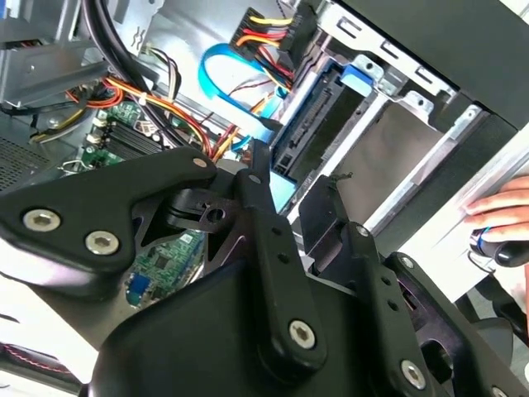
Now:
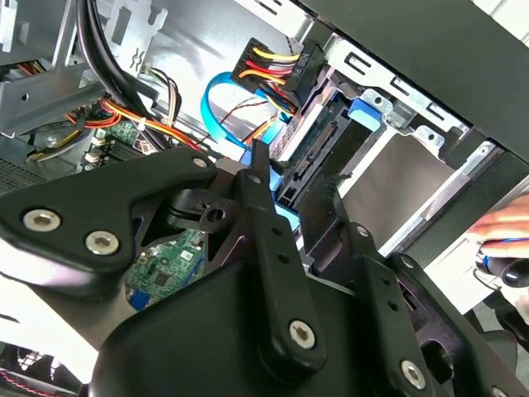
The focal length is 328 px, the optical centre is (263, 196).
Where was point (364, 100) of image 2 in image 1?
[356, 66]
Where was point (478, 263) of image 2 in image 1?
[472, 245]
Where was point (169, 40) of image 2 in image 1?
[169, 23]
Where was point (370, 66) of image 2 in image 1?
[361, 30]
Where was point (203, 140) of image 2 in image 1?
[203, 122]
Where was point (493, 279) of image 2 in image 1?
[488, 261]
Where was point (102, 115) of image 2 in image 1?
[103, 96]
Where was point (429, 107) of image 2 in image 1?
[417, 71]
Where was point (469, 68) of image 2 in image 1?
[455, 30]
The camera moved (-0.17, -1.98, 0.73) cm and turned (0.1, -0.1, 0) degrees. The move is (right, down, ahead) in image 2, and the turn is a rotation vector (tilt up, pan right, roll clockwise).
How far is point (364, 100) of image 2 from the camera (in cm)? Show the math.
Match in image 1: (356, 66)
Lens distortion: small
Without the rotation = (356, 66) rotated by (-0.1, 0.1, 0) degrees = (357, 67)
Parallax in y = 67 − 100 = -33 px
Pixels from centre = 67 − 196 = -129 px
Depth = (focal length × move down − pixels from centre × move ahead) ÷ parallax = (328 × (-1.98) − (-129) × 0.73) ÷ (-33) = (-649.44 − (-94.17)) ÷ (-33) = -555.27 ÷ (-33) = 16.8 cm
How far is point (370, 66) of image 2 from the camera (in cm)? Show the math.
Match in image 1: (361, 30)
Lens distortion: small
Without the rotation = (361, 30) rotated by (-0.1, 0.1, 0) degrees = (362, 31)
Parallax in y = 31 − 66 = -35 px
Pixels from centre = 31 − 196 = -165 px
Depth = (focal length × move down − pixels from centre × move ahead) ÷ parallax = (328 × (-1.98) − (-165) × 0.73) ÷ (-35) = (-649.44 − (-120.45)) ÷ (-35) = -528.99 ÷ (-35) = 15.1 cm
